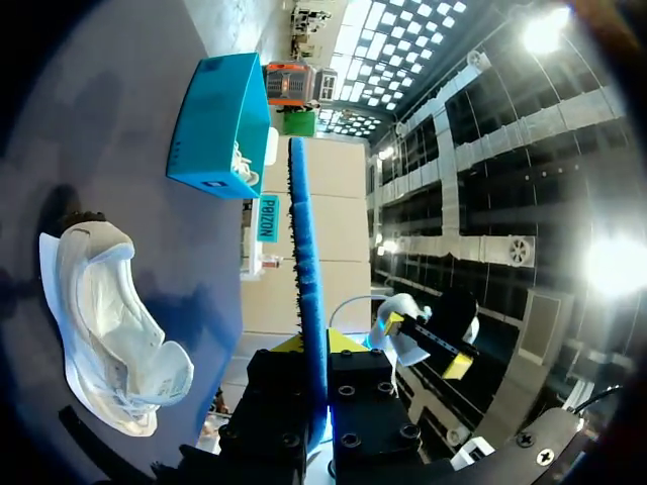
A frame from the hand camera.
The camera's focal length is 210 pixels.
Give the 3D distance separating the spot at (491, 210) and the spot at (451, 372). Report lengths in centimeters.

Somewhere around 572.4 cm.

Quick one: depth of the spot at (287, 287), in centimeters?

I'd estimate 218.8 cm.

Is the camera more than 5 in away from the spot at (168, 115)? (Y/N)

Y

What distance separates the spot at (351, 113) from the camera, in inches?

Close to 285.6 in.

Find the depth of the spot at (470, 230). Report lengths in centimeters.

I'd estimate 466.8 cm.

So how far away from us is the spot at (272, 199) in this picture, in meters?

1.767 m.

